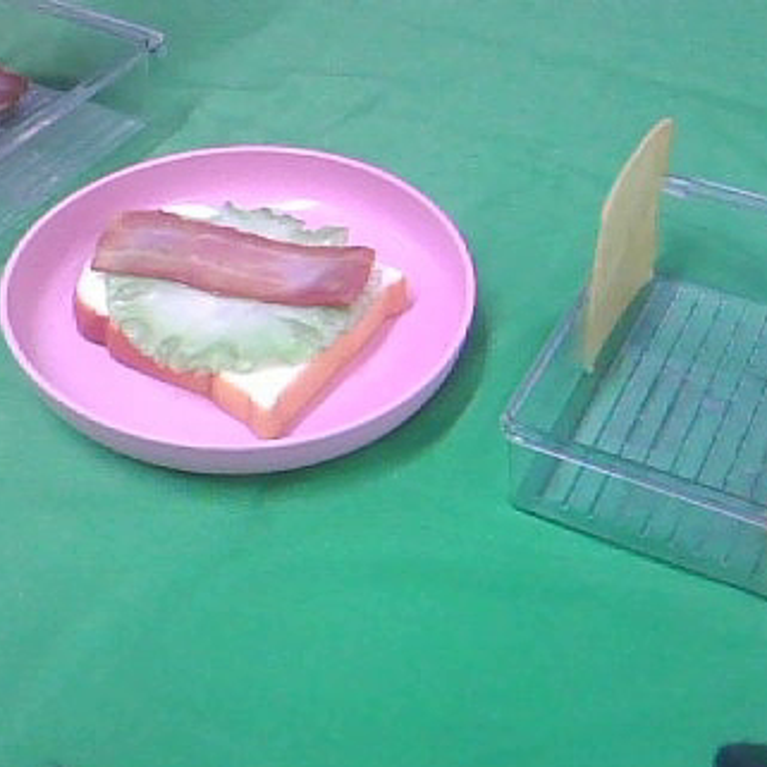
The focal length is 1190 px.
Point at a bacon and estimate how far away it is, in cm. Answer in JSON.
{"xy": [156, 244], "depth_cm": 52.7}
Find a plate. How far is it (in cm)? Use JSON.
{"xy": [139, 416], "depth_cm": 49.7}
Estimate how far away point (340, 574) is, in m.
0.449
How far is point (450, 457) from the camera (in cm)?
49.1
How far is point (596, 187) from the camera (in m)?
0.621
